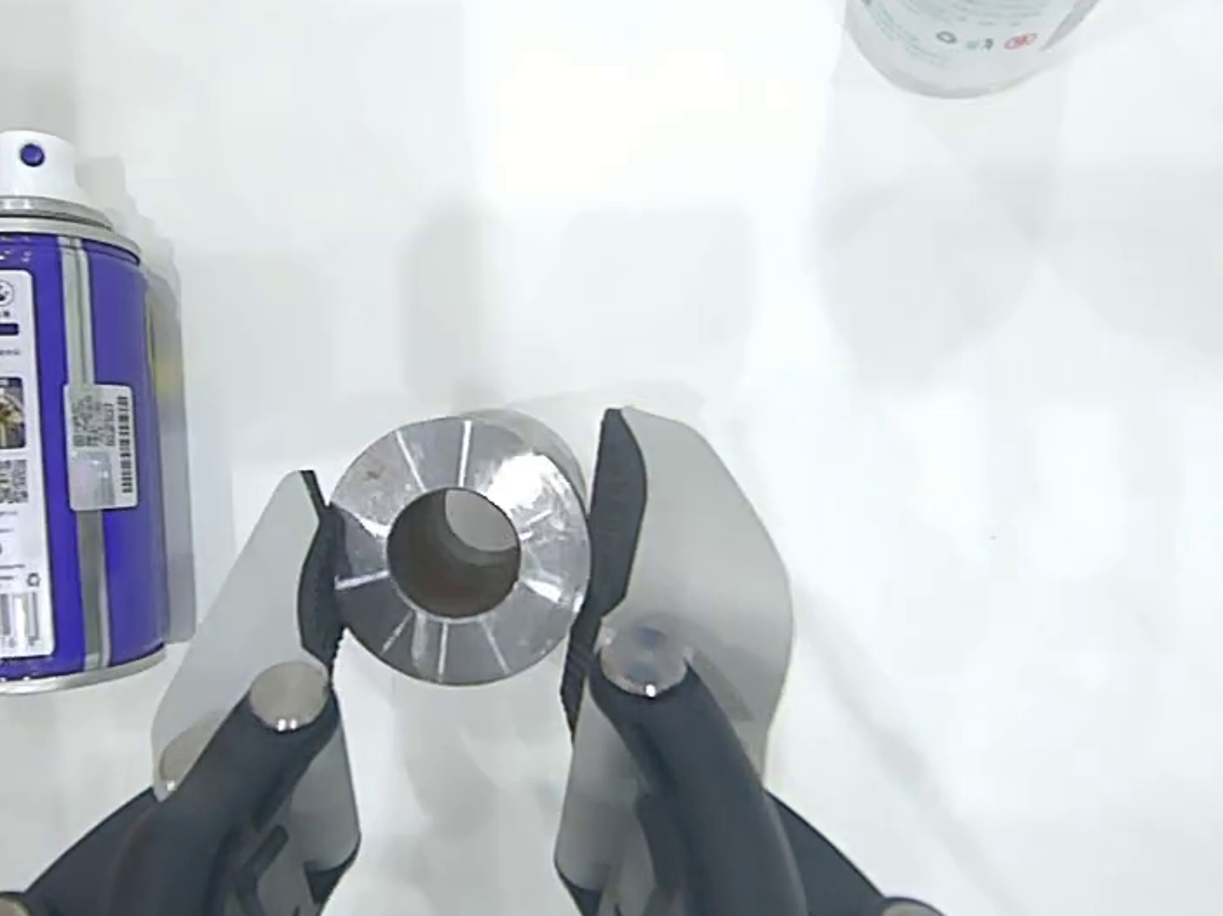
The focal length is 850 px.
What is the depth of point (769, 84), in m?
0.16
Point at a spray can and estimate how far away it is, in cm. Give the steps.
Location: (53, 427)
Opposite edges: (24, 132), (59, 686)
Apparent size = sqrt((59 - 24)**2 + (686 - 132)**2) = 555 px
Real size ~ 11.7 cm
Depth = focal length * real size / apparent size = 850 * 11.7 / 555 = 17.9 cm
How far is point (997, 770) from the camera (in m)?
0.16
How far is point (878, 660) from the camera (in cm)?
16.1
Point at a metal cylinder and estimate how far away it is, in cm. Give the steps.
Location: (533, 511)
Opposite edges: (452, 417), (471, 684)
Apparent size = sqrt((471 - 452)**2 + (684 - 417)**2) = 268 px
Real size ~ 3.7 cm
Depth = focal length * real size / apparent size = 850 * 3.7 / 268 = 11.7 cm
